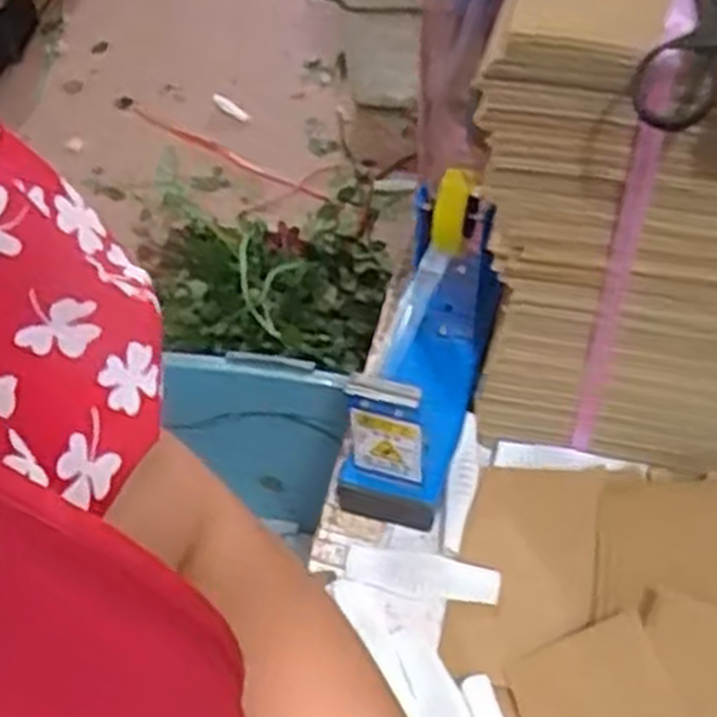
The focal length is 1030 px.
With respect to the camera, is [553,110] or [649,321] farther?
[649,321]

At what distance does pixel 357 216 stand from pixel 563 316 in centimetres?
185.5

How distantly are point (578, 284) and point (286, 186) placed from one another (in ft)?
6.611

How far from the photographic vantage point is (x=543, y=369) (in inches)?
24.12

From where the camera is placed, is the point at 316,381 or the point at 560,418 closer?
the point at 560,418

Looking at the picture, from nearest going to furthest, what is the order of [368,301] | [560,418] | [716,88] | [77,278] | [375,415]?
[77,278] → [716,88] → [375,415] → [560,418] → [368,301]

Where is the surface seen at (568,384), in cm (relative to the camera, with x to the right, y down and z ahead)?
(12.7, 1.6, 61.7)

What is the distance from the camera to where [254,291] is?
1958 millimetres

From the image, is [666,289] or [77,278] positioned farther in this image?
[666,289]

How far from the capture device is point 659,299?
1.785 feet

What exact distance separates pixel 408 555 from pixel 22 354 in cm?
40.2

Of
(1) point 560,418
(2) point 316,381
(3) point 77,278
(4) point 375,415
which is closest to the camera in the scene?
(3) point 77,278

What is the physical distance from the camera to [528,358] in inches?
24.03

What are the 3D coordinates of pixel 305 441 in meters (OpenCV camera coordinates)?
(-0.074, 0.120, 1.455)

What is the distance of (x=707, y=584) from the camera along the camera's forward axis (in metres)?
0.536

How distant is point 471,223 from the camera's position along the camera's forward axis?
2.187 feet

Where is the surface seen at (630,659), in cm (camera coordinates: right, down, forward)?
(14.6, 16.1, 53.5)

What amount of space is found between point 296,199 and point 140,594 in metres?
2.291

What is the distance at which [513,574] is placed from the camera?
602mm

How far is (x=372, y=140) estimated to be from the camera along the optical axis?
9.282 feet

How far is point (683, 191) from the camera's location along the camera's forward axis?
499 mm

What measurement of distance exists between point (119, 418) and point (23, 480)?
0.052 meters

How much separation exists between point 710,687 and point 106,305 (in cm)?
39.4
